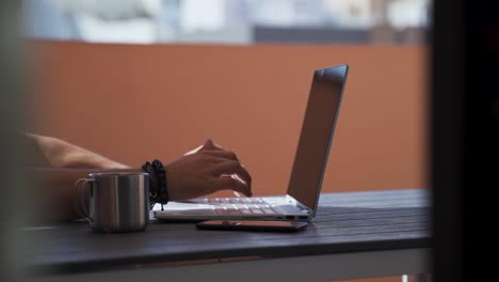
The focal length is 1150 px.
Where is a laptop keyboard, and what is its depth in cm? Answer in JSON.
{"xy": [242, 206], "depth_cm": 168.5}
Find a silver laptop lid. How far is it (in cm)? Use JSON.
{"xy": [317, 135], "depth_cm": 162.4}
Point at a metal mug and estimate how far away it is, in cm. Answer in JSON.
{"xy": [116, 201], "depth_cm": 146.4}
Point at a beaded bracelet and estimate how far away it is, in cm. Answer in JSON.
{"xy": [157, 183], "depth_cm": 167.4}
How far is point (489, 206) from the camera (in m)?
0.749
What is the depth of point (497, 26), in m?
0.744
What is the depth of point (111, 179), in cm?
146.4
